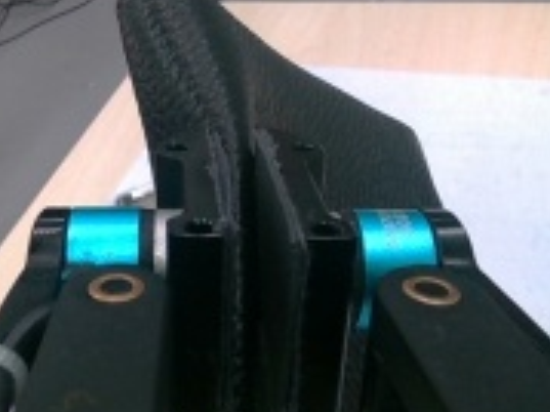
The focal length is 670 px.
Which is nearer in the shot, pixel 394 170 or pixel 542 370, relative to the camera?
pixel 542 370

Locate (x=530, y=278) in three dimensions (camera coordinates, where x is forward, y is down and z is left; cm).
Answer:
(35.0, 3.5, -12.3)

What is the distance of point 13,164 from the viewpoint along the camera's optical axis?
5.086ft

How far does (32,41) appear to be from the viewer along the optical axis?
1.955m

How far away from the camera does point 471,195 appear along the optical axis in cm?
39.3

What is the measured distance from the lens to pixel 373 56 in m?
0.521

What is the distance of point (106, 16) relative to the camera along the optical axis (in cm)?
196.9

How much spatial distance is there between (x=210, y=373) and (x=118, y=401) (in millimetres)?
30

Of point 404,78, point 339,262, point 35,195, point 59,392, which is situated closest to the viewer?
point 59,392

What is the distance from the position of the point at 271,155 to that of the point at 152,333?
0.140ft

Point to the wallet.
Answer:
(247, 103)

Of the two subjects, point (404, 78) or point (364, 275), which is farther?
point (404, 78)

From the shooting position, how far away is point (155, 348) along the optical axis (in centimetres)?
6.3

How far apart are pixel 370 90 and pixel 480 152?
92mm

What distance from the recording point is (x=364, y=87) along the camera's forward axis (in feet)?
1.556

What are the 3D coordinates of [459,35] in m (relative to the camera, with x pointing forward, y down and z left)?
(0.520, -0.128, -0.135)

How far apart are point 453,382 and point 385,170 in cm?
8.7

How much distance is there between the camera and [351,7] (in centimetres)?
57.7
